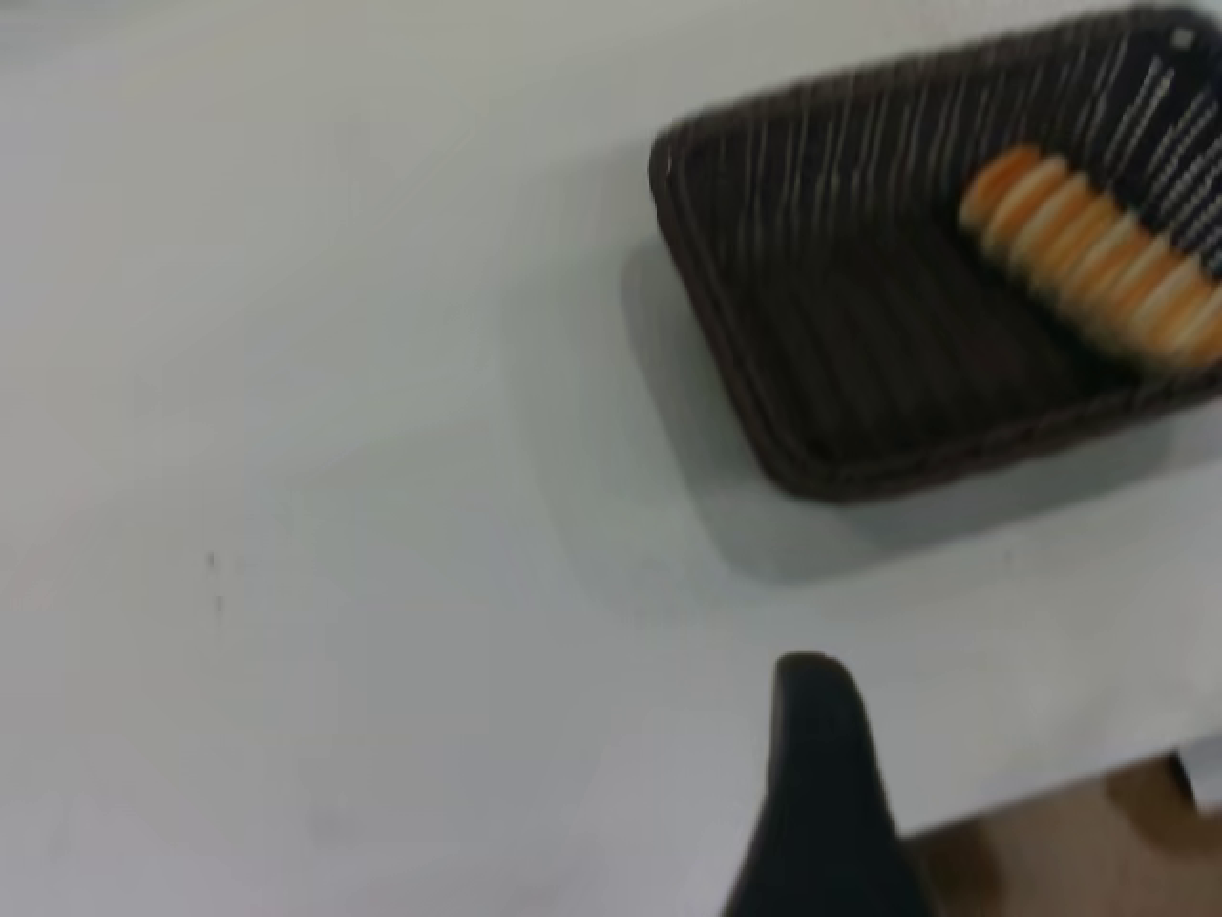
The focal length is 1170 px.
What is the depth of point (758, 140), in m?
0.543
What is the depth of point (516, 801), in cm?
50.2
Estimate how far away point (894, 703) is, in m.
0.525
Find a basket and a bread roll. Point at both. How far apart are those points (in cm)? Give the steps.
Basket: at (841, 268), depth ≈ 60.7 cm
Bread roll: at (1093, 255), depth ≈ 56.4 cm
Offset across the image ≈ 11.2 cm
Depth offset = 60.7 - 56.4 = 4.3 cm
Distance = √(offset across the image² + depth offset²) = √(11.2² + 4.3²) = 12.0 cm
